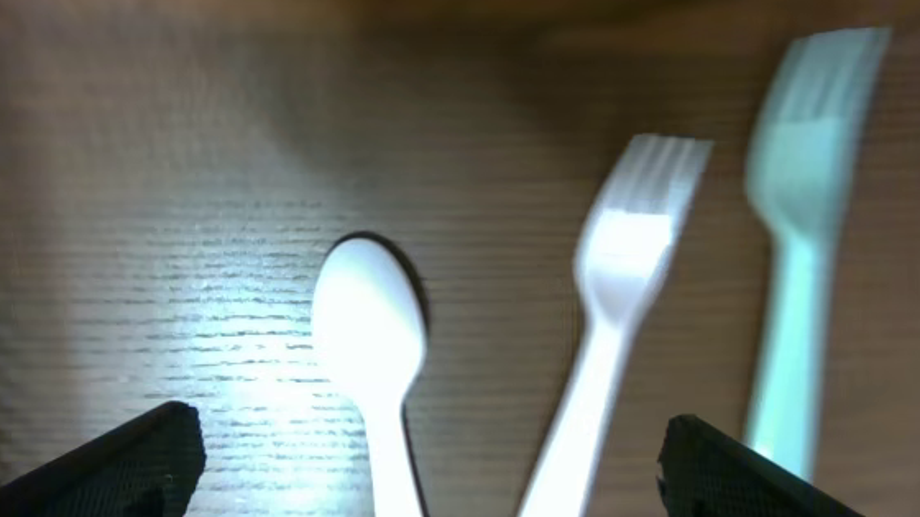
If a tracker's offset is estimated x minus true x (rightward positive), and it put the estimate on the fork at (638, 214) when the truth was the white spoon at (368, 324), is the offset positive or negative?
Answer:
positive
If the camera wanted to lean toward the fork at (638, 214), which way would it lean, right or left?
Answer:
right
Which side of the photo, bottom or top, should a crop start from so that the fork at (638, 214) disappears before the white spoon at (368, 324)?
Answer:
top
